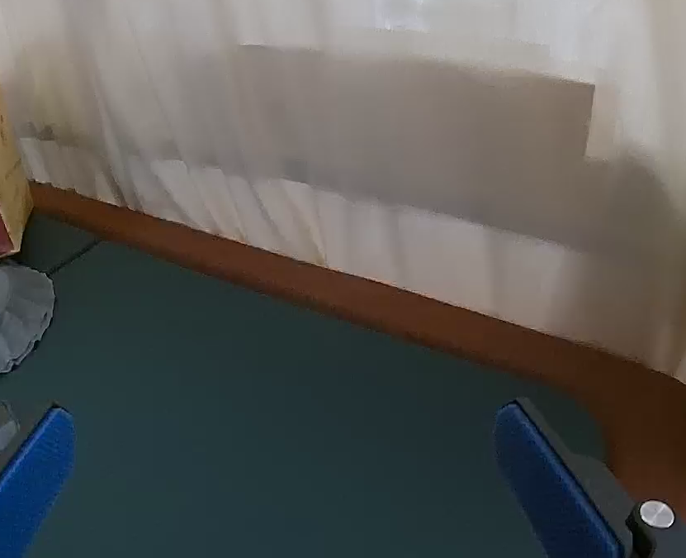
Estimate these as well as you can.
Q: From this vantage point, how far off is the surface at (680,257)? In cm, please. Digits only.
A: 47.7
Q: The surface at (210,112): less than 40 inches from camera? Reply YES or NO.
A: YES.
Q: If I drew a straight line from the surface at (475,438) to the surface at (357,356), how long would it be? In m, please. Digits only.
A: 0.169
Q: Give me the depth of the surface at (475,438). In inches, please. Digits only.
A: 18.9
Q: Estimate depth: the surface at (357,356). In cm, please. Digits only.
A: 58.1
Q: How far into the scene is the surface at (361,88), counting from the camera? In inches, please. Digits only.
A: 21.7
